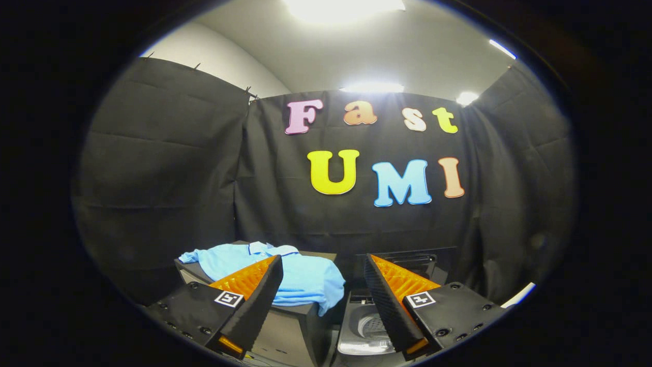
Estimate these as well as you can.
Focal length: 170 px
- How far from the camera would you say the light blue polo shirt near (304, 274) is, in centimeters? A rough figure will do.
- About 29 centimeters
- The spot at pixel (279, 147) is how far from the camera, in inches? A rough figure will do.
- About 40 inches
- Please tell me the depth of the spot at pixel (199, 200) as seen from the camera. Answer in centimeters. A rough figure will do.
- About 70 centimeters
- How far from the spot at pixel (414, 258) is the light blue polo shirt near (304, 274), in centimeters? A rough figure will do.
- About 33 centimeters
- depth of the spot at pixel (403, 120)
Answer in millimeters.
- About 976 millimeters
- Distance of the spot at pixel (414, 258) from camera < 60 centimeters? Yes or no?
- Yes
